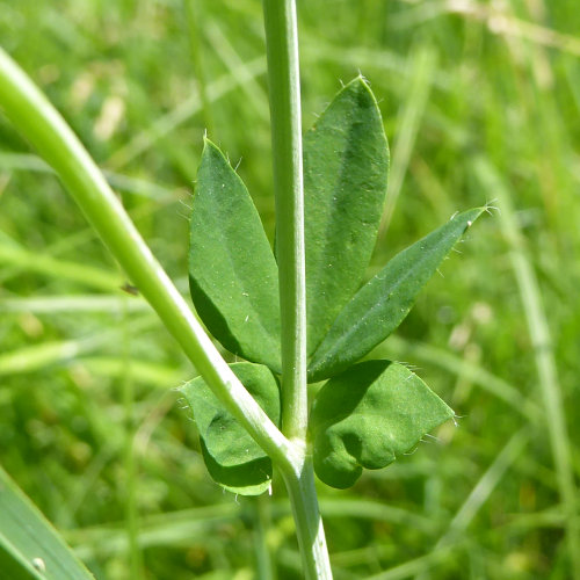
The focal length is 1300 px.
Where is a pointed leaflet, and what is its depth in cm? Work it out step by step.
Position in the image: (341, 201)
Opposite edges: (311, 352), (357, 78)
Span in the image = √((357 − 311)² + (352 − 78)²) = 278 px
Physical span ≈ 1.4 cm
Distance from the camera = focal length × physical span ÷ span in the image = 1300 × 1.4 ÷ 278 = 6.5 cm
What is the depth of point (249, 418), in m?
0.056
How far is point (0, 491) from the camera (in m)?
0.057
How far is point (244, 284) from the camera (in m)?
0.065
